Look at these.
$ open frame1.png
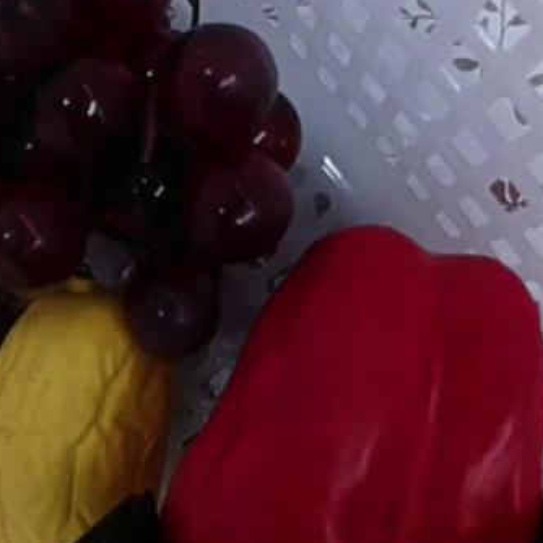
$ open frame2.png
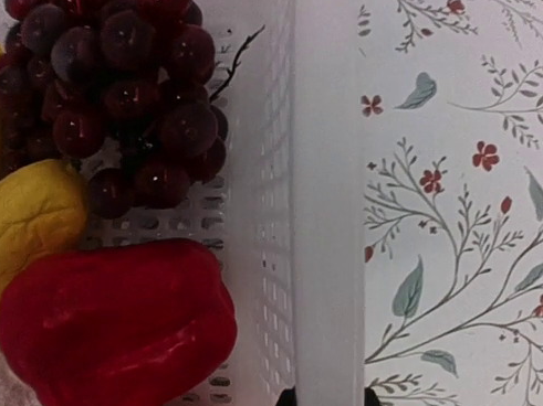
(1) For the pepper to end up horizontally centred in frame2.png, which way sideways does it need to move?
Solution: Right
